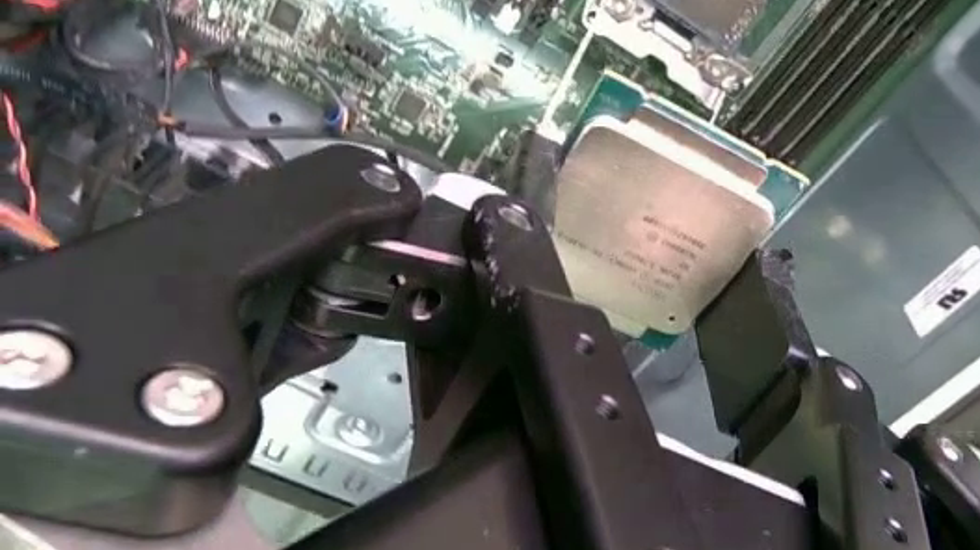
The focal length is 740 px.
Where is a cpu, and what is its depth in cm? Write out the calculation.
Position in the image: (662, 223)
Edge pixels: (557, 168), (741, 268)
Size in pixels = √((741 - 557)² + (268 - 168)²) = 209 px
Physical size ≈ 4.3 cm
Depth = focal length × physical size / size in pixels = 740 × 4.3 / 209 = 15.2 cm
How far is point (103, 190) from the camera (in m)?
0.25
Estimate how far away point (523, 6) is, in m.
0.28
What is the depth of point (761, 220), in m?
0.14
